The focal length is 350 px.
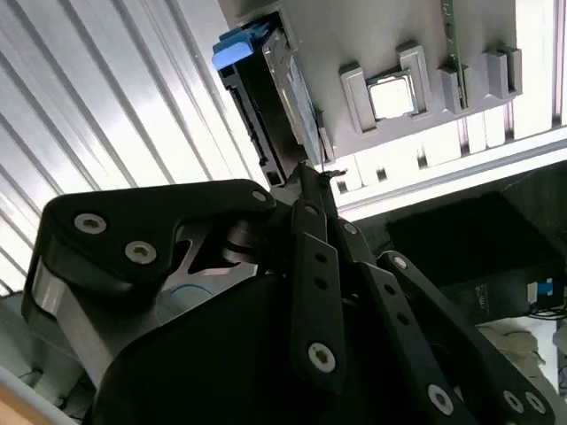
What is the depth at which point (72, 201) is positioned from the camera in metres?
0.077

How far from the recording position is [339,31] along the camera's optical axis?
270 millimetres

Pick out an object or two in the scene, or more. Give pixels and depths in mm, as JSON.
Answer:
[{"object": "small square chip", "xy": [390, 96], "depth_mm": 286}, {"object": "disk", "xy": [266, 115], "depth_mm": 160}]

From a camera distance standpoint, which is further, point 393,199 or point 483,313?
point 483,313

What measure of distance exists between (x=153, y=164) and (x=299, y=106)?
0.664 ft

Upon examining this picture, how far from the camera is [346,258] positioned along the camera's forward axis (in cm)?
10.7

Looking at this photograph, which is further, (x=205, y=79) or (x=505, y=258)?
(x=505, y=258)

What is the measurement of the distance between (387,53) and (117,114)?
0.241m

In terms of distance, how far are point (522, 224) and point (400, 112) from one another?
3.329ft

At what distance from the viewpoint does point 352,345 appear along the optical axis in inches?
3.13

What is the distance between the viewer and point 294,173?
0.155 meters

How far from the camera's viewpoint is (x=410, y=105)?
0.942 ft

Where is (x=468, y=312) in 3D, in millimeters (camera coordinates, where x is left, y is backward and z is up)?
(-569, -1065, -314)

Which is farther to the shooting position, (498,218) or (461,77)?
(498,218)

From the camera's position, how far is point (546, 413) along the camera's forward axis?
0.080 metres

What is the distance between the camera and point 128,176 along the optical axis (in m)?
0.352

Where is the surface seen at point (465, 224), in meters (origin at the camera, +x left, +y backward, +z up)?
(-0.614, -1.169, -0.046)

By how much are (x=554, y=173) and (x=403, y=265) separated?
1.416 meters
